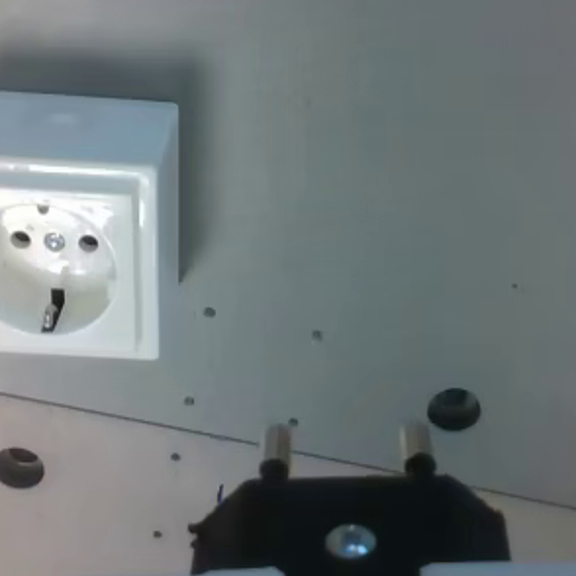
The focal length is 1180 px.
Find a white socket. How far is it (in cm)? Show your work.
Position in the image: (51, 189)
Opposite edges: (44, 352), (58, 97)
Size in pixels = sqrt((58 - 44)**2 + (352 - 97)**2) = 255 px
True size ~ 7.3 cm
Depth = focal length * true size / size in pixels = 1180 * 7.3 / 255 = 33.8 cm
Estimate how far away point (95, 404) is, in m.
0.40
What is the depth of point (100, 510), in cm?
41.9
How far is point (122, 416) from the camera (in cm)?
40.2
